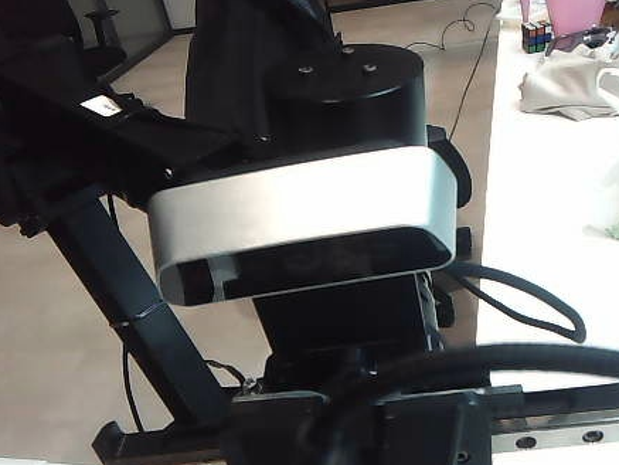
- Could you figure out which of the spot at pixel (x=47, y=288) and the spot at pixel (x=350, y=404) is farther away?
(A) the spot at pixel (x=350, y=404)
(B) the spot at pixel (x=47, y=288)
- B
